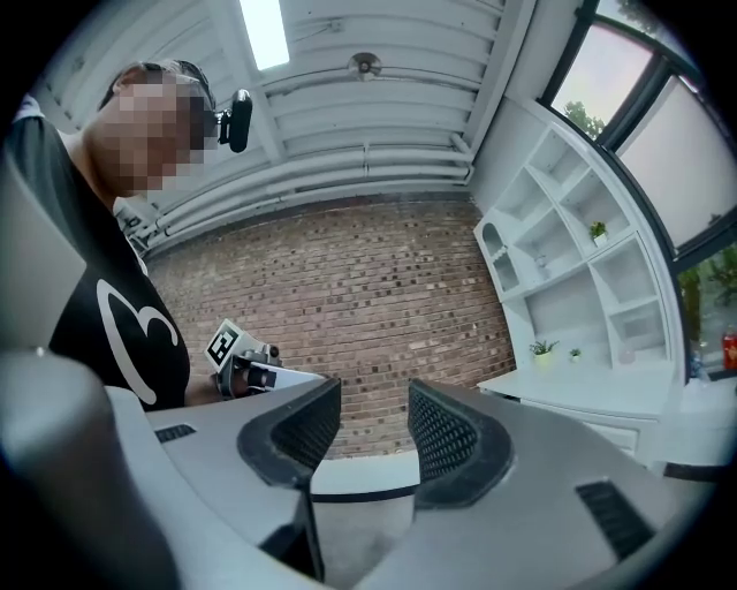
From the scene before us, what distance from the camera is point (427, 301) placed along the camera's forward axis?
1268mm

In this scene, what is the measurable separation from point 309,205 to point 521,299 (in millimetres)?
2048

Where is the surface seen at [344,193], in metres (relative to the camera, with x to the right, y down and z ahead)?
(-0.246, -0.994, 1.568)

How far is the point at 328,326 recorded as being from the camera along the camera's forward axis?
3.959 feet

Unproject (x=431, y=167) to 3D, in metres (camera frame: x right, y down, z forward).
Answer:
(0.554, -1.145, 1.331)

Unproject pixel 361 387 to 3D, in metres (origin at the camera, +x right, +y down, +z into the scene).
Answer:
(-0.060, 0.624, 1.082)

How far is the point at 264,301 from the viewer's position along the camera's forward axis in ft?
4.13

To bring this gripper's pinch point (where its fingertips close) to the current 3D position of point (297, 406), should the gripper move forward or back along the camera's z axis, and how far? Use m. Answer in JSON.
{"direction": "back", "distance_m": 0.043}

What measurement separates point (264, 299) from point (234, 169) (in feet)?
4.61

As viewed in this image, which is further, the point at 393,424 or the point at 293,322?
the point at 293,322

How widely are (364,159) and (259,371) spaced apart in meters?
1.58

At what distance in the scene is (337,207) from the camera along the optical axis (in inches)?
60.73

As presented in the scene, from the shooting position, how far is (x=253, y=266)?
1350mm

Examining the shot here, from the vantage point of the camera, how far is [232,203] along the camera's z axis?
128.5cm

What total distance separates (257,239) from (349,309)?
1.12 m

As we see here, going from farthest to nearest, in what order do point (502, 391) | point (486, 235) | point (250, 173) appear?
1. point (250, 173)
2. point (486, 235)
3. point (502, 391)

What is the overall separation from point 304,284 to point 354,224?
26.66 inches

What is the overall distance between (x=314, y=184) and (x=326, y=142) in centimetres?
44.1

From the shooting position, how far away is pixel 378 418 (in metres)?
1.02

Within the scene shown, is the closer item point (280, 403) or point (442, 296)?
point (280, 403)

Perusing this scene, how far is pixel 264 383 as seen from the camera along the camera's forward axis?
0.636 ft

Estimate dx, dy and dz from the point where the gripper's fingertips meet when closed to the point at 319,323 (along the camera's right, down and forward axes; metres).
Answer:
(-0.353, 0.155, 1.106)

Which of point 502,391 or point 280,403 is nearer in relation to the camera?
point 280,403

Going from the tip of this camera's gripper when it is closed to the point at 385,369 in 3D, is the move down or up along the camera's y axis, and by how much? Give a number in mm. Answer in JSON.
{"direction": "down", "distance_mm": 454}

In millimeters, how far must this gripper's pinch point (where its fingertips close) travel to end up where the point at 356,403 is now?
1162

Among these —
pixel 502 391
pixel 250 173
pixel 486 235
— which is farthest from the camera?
pixel 250 173

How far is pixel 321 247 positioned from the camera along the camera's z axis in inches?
55.25
